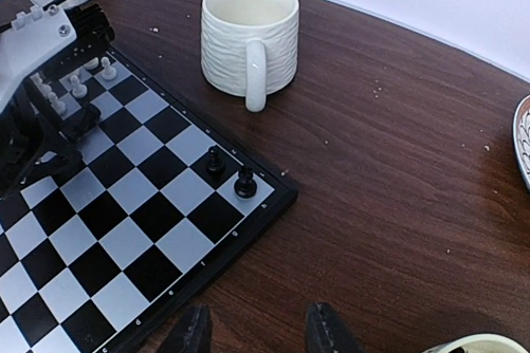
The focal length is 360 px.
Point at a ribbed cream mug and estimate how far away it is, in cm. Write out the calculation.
Position in the image: (251, 15)
Opposite edges: (201, 42), (296, 46)
Size in pixels = √((296 - 201)² + (46 - 42)²) = 95 px
Physical size ≈ 9.0 cm
Distance from the camera = focal length · physical size / size in pixels = 360 · 9.0 / 95 = 34.1 cm
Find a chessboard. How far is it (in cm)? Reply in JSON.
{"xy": [65, 270], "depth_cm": 22.7}
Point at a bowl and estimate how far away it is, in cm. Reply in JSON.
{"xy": [481, 348], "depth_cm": 18.9}
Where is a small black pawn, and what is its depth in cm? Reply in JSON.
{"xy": [245, 185], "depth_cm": 27.0}
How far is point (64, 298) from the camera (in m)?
0.214
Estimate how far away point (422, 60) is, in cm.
41.0
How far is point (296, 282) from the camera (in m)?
0.248
